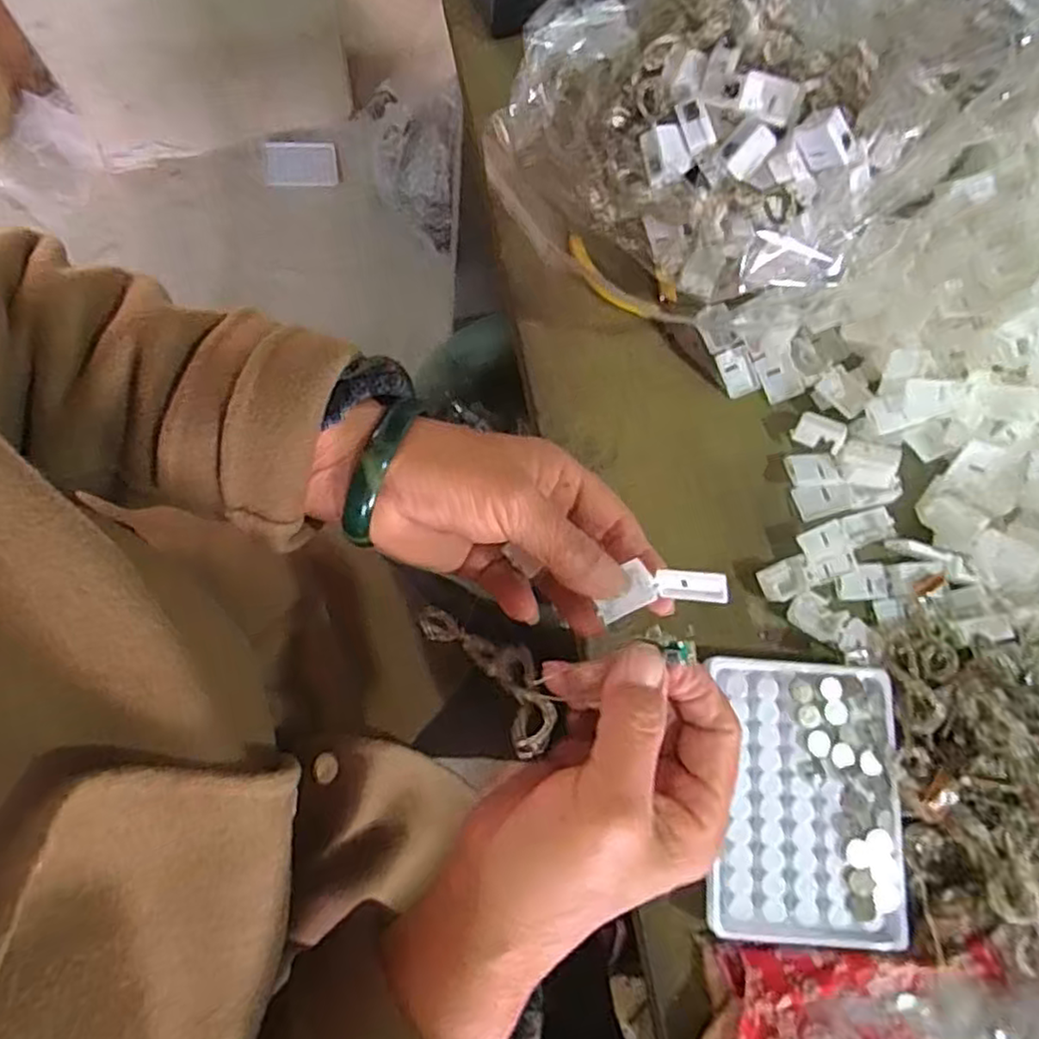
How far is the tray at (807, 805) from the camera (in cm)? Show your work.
Endpoints: (807, 661), (807, 948)
Actual span ≈ 14.4 cm
Span in pixels = 948 − 661 = 287 px
Focal length ≈ 680 px
Distance = focal length × actual span / span in pixels = 680 × 14.4 / 287 = 34.1 cm
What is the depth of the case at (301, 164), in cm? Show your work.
Endpoints: (263, 166), (339, 164)
Actual span ≈ 14.0 cm
Span in pixels = √((339 − 263)² + (166 − 164)²) = 76 px
Distance = focal length × actual span / span in pixels = 680 × 14.0 / 76 = 125.3 cm
